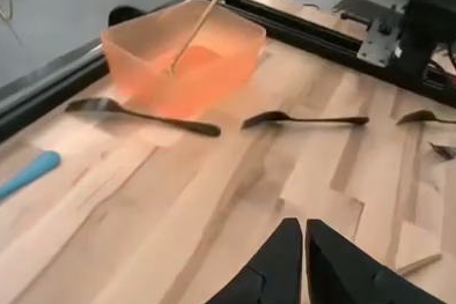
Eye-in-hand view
Input: If the camera pans steadily, which direction, left or right, keeps the orange bin at (144, 42) in view the longest? Answer in JSON.
Output: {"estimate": "left"}
Input: Does a leftward nudge carry the orange bin at (144, 42) away from the centre or toward the centre of the image? Answer in JSON.
Output: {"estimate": "away from the centre"}
